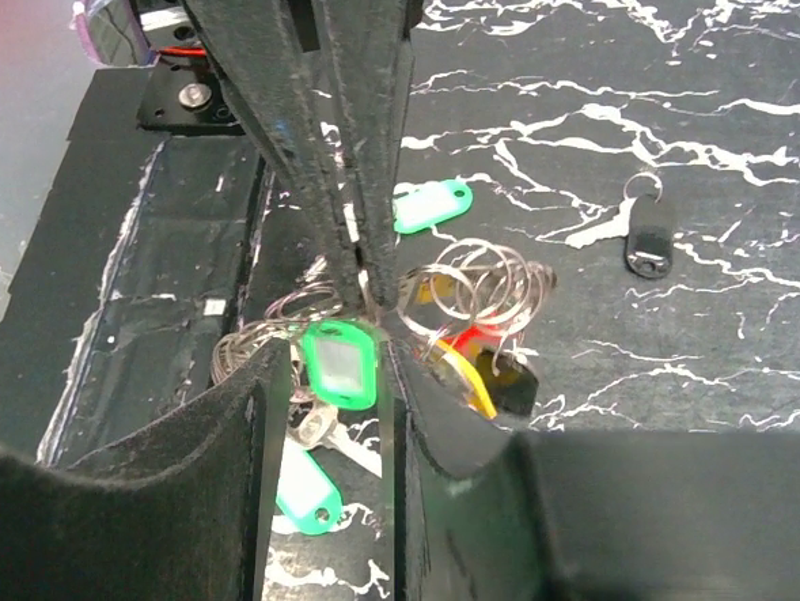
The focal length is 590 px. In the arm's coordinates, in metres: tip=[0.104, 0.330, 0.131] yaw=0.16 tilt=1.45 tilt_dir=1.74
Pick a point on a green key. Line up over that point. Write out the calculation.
Green key: pixel (337, 343)
Spot straight below the gripper: (360, 472)
Gap right in the image ~ 0.000 m
Gap up in the image ~ 0.007 m
Image right, in the arm's axes = (cos(yaw), sin(yaw)) = (cos(0.16), sin(0.16)) = (0.987, 0.159)
Image up, in the arm's axes = (-sin(yaw), cos(yaw)) = (-0.159, 0.987)
Move = gap right * image right + gap up * image up = 0.000 * (0.987, 0.159) + 0.007 * (-0.159, 0.987) = (-0.001, 0.007) m
Target = tip + move = (0.104, 0.330) + (-0.001, 0.007) = (0.103, 0.337) m
Distance to move = sqrt((-0.001)**2 + 0.007**2) = 0.007 m
Lined up to begin with (within 0.02 m)? 0.007 < 0.02, so yes
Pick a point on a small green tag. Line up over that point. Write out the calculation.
Small green tag: pixel (438, 200)
Spot straight below the gripper: (360, 472)
Gap right in the image ~ 0.042 m
Gap up in the image ~ 0.137 m
Image right, in the arm's axes = (cos(yaw), sin(yaw)) = (cos(0.16), sin(0.16)) = (0.987, 0.159)
Image up, in the arm's axes = (-sin(yaw), cos(yaw)) = (-0.159, 0.987)
Move = gap right * image right + gap up * image up = 0.042 * (0.987, 0.159) + 0.137 * (-0.159, 0.987) = (0.020, 0.142) m
Target = tip + move = (0.104, 0.330) + (0.020, 0.142) = (0.124, 0.472) m
Distance to move = sqrt(0.020**2 + 0.142**2) = 0.143 m
Lined up to begin with (within 0.02 m)? 0.143 >= 0.02, so no
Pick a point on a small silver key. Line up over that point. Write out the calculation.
Small silver key: pixel (318, 431)
Spot straight below the gripper: (360, 472)
Gap right in the image ~ -0.018 m
Gap up in the image ~ 0.016 m
Image right, in the arm's axes = (cos(yaw), sin(yaw)) = (cos(0.16), sin(0.16)) = (0.987, 0.159)
Image up, in the arm's axes = (-sin(yaw), cos(yaw)) = (-0.159, 0.987)
Move = gap right * image right + gap up * image up = -0.018 * (0.987, 0.159) + 0.016 * (-0.159, 0.987) = (-0.020, 0.013) m
Target = tip + move = (0.104, 0.330) + (-0.020, 0.013) = (0.084, 0.343) m
Distance to move = sqrt((-0.020)**2 + 0.013**2) = 0.024 m
Lined up to begin with (within 0.02 m)? 0.024 >= 0.02, so no
